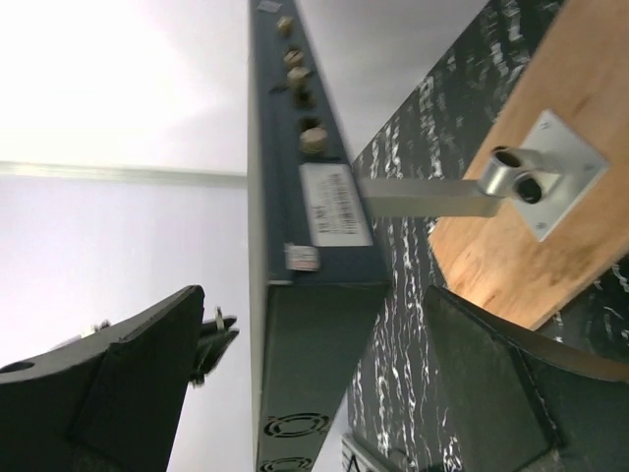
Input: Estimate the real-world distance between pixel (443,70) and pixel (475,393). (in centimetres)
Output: 63.1 cm.
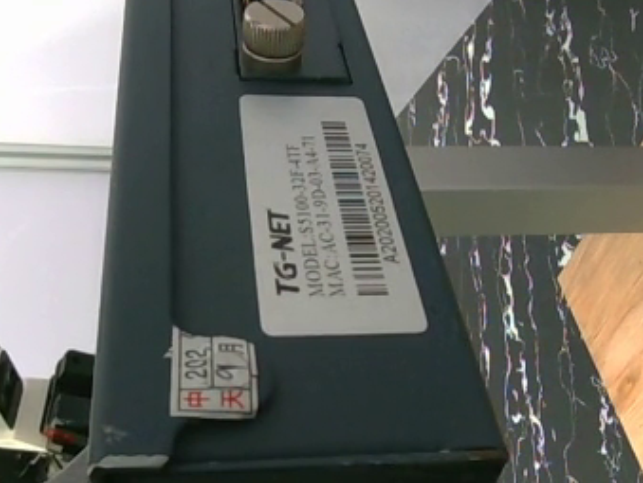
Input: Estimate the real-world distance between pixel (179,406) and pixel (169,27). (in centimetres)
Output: 7.6 cm.
